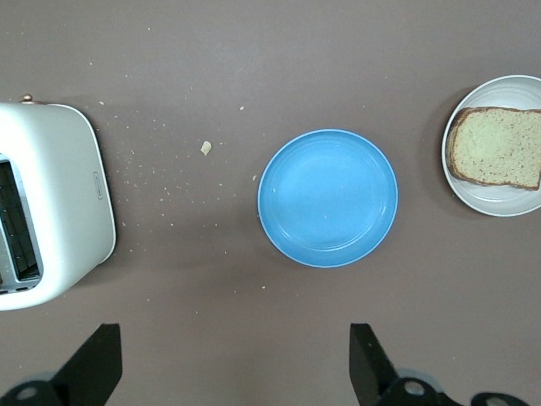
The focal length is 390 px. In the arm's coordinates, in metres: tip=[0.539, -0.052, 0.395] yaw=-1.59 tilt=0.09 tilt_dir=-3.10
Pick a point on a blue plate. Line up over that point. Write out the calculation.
Blue plate: at (328, 198)
Going straight down, the gripper lands at: (252, 177)
Gap right in the image ≈ 0.110 m
Gap up in the image ≈ -0.033 m
Image right, in the arm's axes = (cos(yaw), sin(yaw)) = (cos(-1.59), sin(-1.59)) = (-0.019, -1.000)
Image up, in the arm's axes = (-sin(yaw), cos(yaw)) = (1.000, -0.019)
Move = gap right * image right + gap up * image up = 0.110 * (-0.019, -1.000) + (-0.033) * (1.000, -0.019) = (-0.035, -0.109) m
Goal = tip + move = (0.539, -0.052) + (-0.035, -0.109) = (0.504, -0.161) m
Length of the move = sqrt((-0.035)^2 + (-0.109)^2) = 0.114 m
Lined up already (within 0.02 m)? 0.114 >= 0.02, so no
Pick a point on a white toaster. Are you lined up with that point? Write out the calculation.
White toaster: at (58, 192)
Going straight down, the gripper lands at: (252, 177)
Gap right in the image ≈ -0.207 m
Gap up in the image ≈ 0.013 m (measured in the arm's xy plane; from this camera angle, the point appears below the landing spot)
Image right, in the arm's axes = (cos(yaw), sin(yaw)) = (cos(-1.59), sin(-1.59)) = (-0.019, -1.000)
Image up, in the arm's axes = (-sin(yaw), cos(yaw)) = (1.000, -0.019)
Move = gap right * image right + gap up * image up = -0.207 * (-0.019, -1.000) + 0.013 * (1.000, -0.019) = (0.017, 0.207) m
Goal = tip + move = (0.539, -0.052) + (0.017, 0.207) = (0.556, 0.155) m
Length of the move = sqrt(0.017^2 + 0.207^2) = 0.208 m
Lined up (within 0.02 m)? 0.208 >= 0.02, so no
